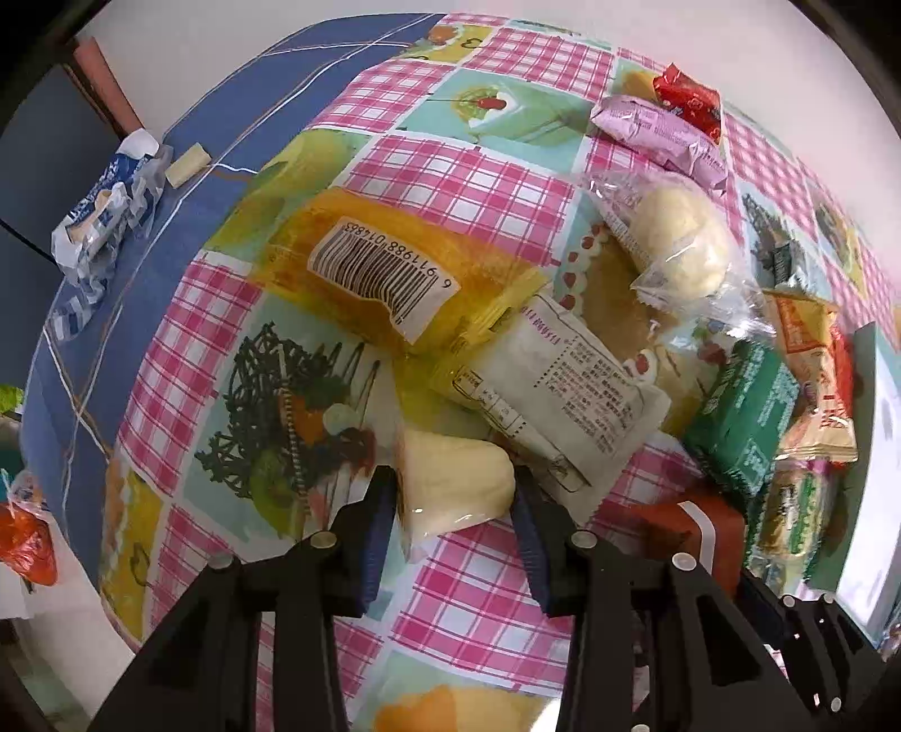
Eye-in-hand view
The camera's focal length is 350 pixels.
A gripper closing on the pale yellow jelly cup at pixel (x=456, y=483) needs an opening of about 3.5 cm.
Depth-wise, of the yellow packet at pixel (x=393, y=276) and the pale yellow jelly cup at pixel (x=456, y=483), the nearer is the pale yellow jelly cup.
